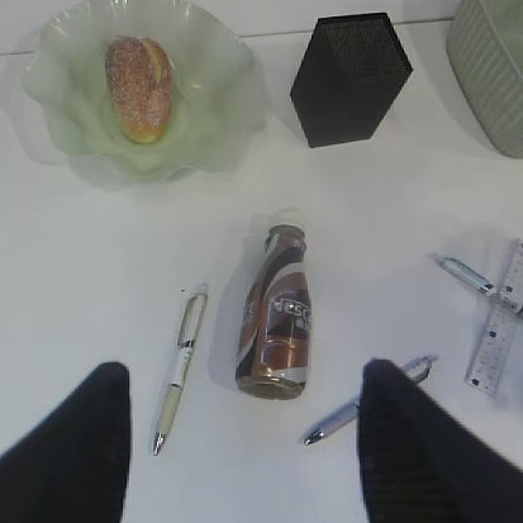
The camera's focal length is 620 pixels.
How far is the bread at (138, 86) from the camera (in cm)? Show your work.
Real size ≈ 9.6 cm
Edge pixels: (138, 38), (138, 142)
Apparent size = 142 - 38 = 104 px
Distance = focal length · real size / apparent size = 620 · 9.6 / 104 = 57.2 cm
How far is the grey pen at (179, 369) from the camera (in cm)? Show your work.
Real size ≈ 14.3 cm
Edge pixels: (159, 452), (200, 286)
Apparent size = √((200 - 159)² + (452 - 286)²) = 171 px
Distance = focal length · real size / apparent size = 620 · 14.3 / 171 = 51.8 cm
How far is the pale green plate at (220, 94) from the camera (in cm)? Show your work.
Real size ≈ 21.9 cm
Edge pixels: (40, 48), (263, 123)
Apparent size = √((263 - 40)² + (123 - 48)²) = 235 px
Distance = focal length · real size / apparent size = 620 · 21.9 / 235 = 57.8 cm
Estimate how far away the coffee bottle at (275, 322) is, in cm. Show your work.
Real size ≈ 15.3 cm
Edge pixels: (269, 398), (284, 221)
Apparent size = √((284 - 269)² + (398 - 221)²) = 178 px
Distance = focal length · real size / apparent size = 620 · 15.3 / 178 = 53.3 cm
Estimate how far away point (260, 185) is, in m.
0.61
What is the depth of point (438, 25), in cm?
75.2
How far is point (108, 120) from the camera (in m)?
0.61
